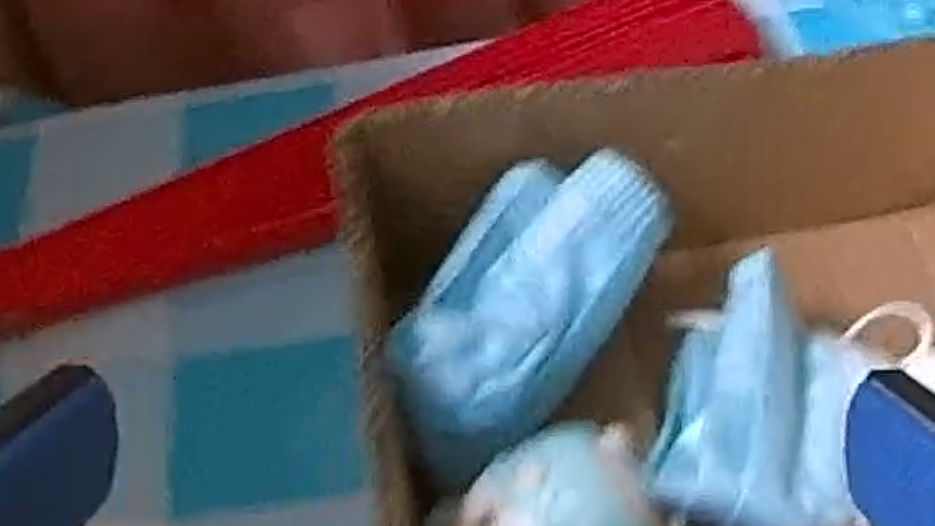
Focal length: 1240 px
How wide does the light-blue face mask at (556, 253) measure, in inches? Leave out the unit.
1.7

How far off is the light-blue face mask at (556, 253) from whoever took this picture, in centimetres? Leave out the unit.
30.1

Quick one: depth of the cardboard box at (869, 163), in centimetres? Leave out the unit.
34.2

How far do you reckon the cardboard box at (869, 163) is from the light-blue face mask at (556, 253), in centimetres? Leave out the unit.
10.3

